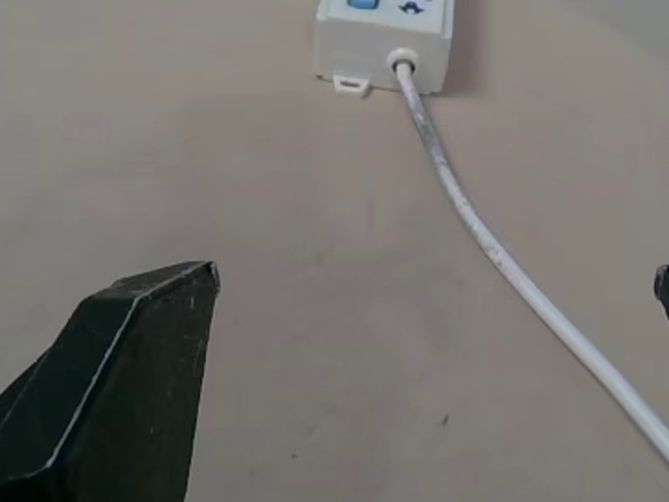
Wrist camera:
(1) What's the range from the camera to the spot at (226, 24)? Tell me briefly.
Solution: About 0.343 m.
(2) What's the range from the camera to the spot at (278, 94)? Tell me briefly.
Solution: About 0.314 m.
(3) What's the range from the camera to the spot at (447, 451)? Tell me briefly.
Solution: About 0.220 m.
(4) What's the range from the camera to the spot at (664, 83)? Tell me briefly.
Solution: About 0.341 m.
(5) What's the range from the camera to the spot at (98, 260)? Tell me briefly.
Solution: About 0.254 m.
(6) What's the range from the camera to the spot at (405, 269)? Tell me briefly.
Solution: About 0.261 m.
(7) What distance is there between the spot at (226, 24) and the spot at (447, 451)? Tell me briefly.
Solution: Around 0.225 m, point to point.
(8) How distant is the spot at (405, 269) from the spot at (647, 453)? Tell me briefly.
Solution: Approximately 0.099 m.
